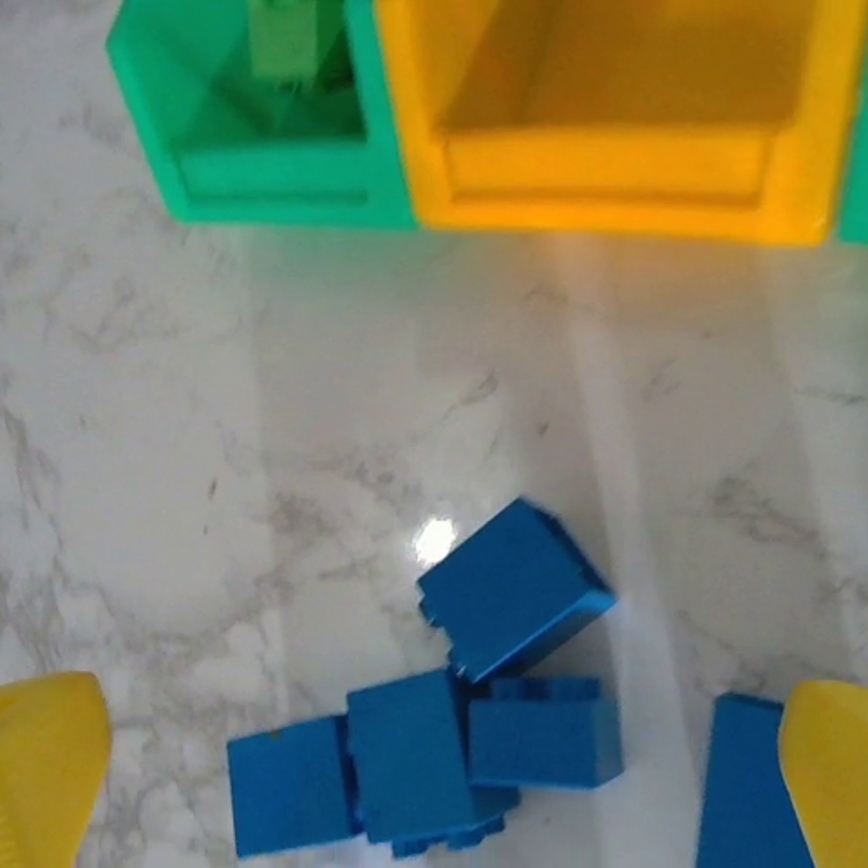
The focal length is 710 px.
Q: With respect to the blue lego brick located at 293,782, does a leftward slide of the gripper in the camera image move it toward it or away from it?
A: Toward it.
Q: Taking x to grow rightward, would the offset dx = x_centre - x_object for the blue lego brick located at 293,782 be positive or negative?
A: Positive.
